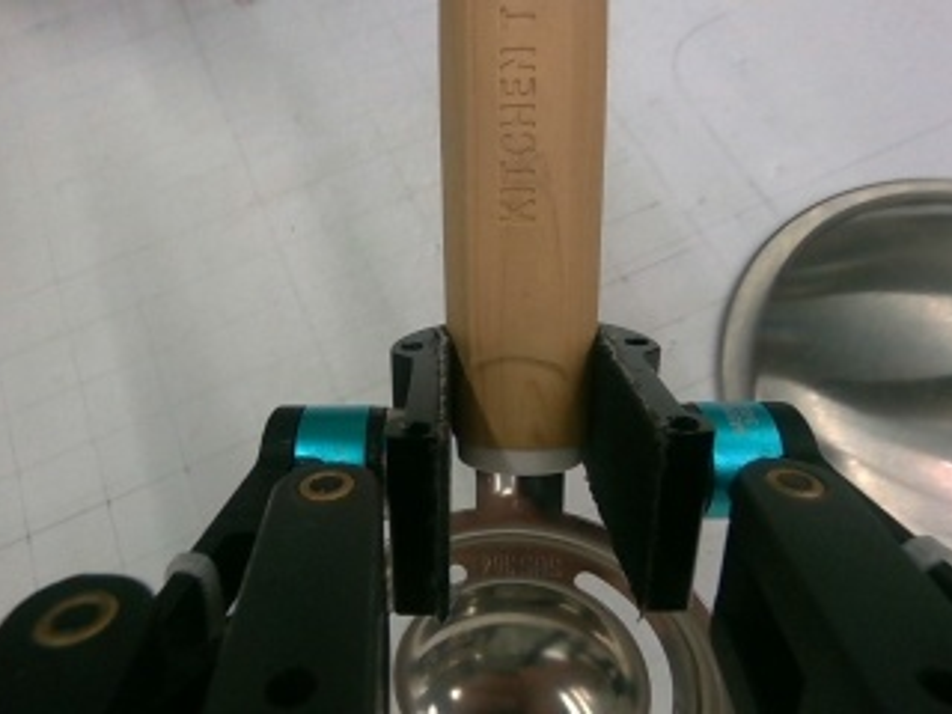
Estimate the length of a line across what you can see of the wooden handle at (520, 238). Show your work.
Real span: about 2.2 cm
Opposite edges: (444, 238), (599, 238)
Span in the image = 599 - 444 = 155 px
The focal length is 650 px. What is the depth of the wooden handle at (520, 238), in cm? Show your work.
Depth = focal length * real span / span in the image = 650 * 2.2 / 155 = 9.2 cm
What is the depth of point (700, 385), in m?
0.19
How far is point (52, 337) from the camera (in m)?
0.20
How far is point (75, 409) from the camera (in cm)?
19.5
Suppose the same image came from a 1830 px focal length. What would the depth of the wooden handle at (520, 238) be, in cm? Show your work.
Depth = focal length * real span / span in the image = 1830 * 2.2 / 155 = 26.0 cm
